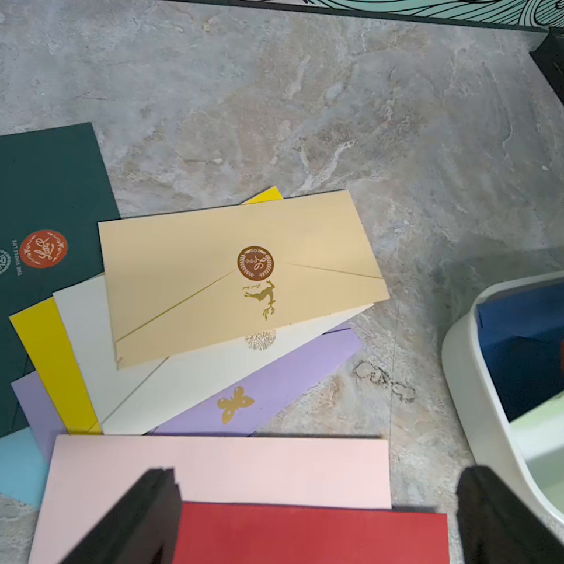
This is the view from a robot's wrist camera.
1. If you widened the canvas to add room next to the round orange seal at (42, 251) on the side away from the cream envelope at (214, 275), which edge would you extend, left or right?
left
2. Is it false or true that the round orange seal lies on the side of the cream envelope at (214, 275) opposite the left?
false
